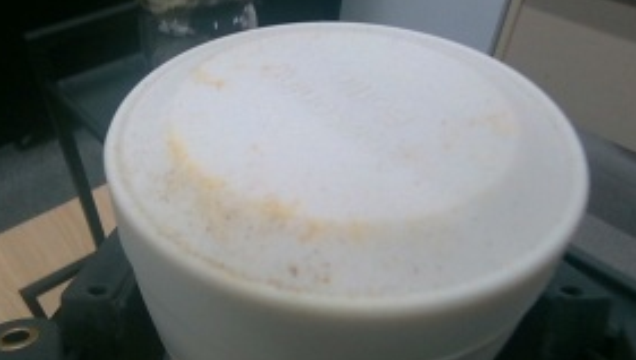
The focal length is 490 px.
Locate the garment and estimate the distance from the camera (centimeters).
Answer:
can't see any garment
